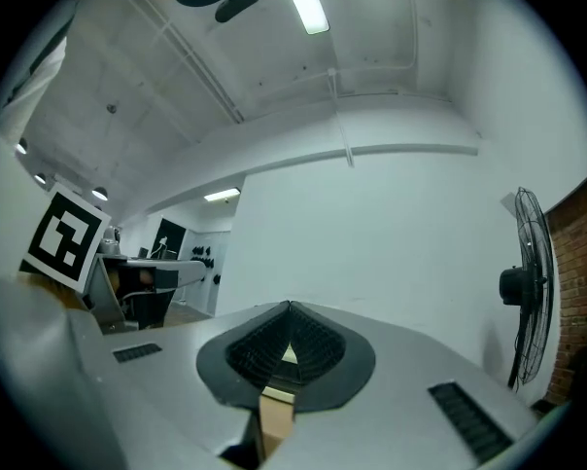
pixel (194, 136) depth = 91.0 inches
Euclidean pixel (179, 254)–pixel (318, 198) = 188.2 inches
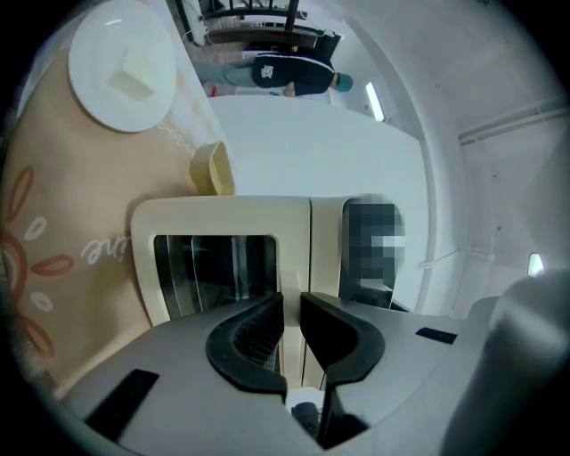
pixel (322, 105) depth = 24.9 inches
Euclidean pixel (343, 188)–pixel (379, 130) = 21.9 inches
